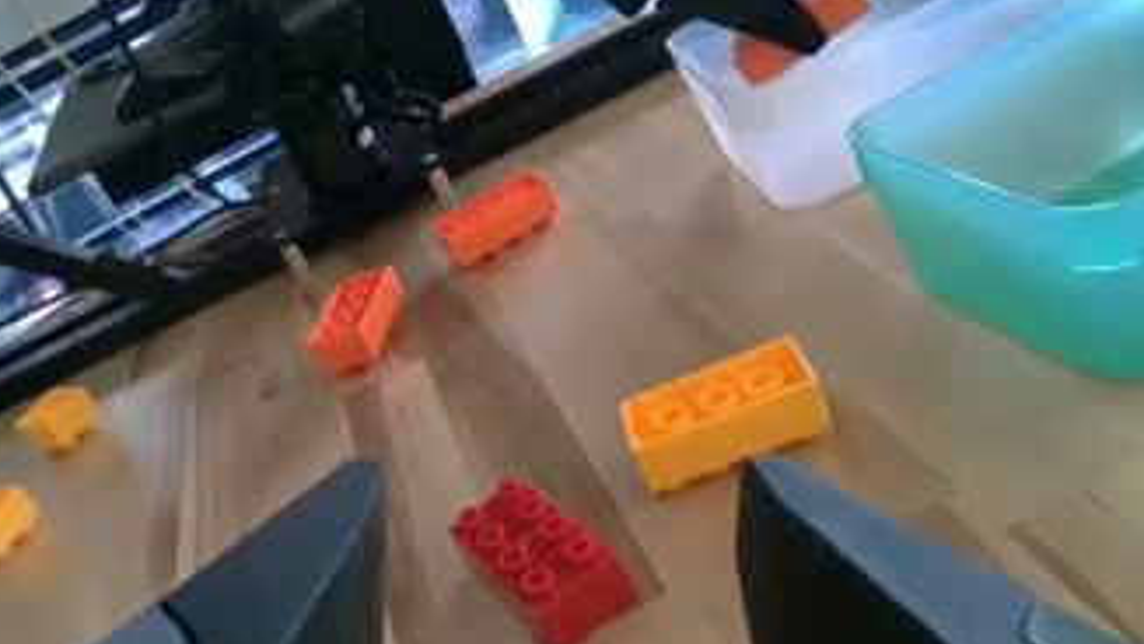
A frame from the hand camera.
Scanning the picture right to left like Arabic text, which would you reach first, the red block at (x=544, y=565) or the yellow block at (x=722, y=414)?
the yellow block

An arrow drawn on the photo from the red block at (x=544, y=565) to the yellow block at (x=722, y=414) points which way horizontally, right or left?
right

